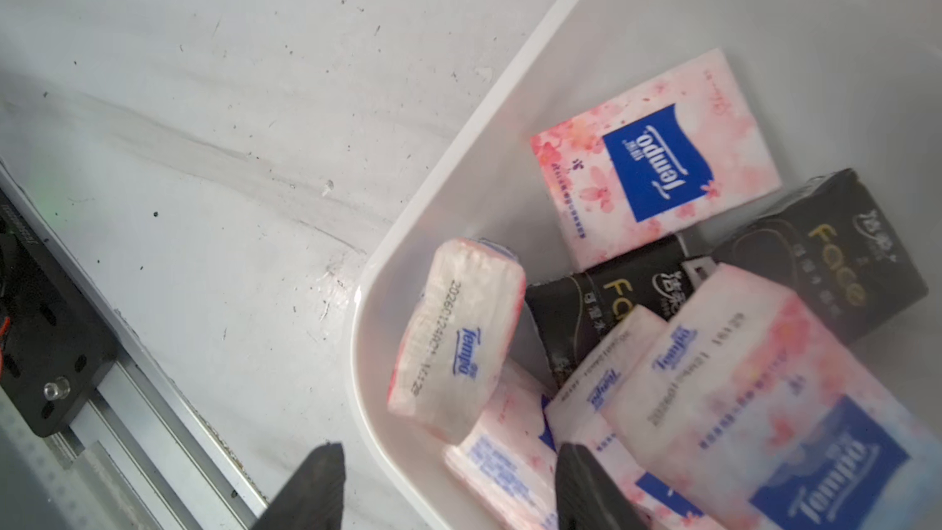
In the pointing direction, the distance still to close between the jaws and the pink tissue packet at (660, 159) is 0.086 m.
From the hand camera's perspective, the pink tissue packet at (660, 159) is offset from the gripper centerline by 0.041 m up.
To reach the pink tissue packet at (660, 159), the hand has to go right.
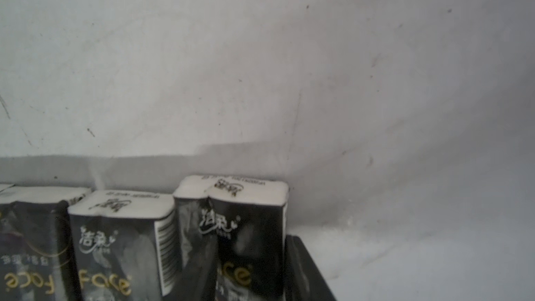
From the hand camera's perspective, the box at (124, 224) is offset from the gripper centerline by 0.011 m up.
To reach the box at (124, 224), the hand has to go left.
